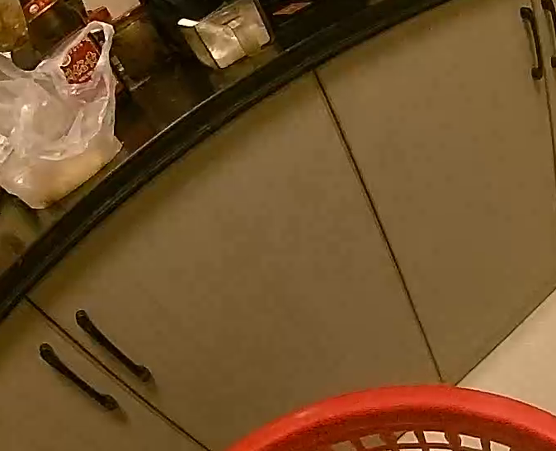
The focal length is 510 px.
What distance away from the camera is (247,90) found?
52.2cm

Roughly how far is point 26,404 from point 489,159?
28.86 inches

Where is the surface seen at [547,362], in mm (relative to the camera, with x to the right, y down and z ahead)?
(559, 264, 917)

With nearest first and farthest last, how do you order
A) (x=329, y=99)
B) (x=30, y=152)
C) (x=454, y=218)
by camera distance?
(x=30, y=152), (x=329, y=99), (x=454, y=218)

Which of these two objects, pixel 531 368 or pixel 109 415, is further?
pixel 531 368

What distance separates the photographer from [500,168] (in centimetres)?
77.1

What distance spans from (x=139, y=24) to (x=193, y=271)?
40.8 centimetres

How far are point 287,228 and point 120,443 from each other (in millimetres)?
351

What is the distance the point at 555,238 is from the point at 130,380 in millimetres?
852

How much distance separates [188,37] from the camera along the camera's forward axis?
1.906 feet

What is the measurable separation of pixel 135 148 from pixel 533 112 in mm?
621

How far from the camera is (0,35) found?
2.261 ft

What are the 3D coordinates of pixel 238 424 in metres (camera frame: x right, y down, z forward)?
(-0.062, 0.283, 0.693)

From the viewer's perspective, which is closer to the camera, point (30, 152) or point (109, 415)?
point (30, 152)

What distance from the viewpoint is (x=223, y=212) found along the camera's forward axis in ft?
1.871

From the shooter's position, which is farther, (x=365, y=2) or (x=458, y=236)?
(x=458, y=236)

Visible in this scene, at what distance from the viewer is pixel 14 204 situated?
0.598 m

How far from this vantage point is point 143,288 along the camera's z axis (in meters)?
0.553

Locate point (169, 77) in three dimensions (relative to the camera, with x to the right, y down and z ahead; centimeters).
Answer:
(-14.2, -19.6, 63.0)

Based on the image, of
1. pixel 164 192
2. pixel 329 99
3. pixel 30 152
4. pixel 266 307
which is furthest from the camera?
pixel 266 307

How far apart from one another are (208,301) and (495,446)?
0.470 meters

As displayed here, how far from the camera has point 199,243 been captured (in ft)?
1.867

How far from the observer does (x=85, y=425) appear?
56.4 centimetres
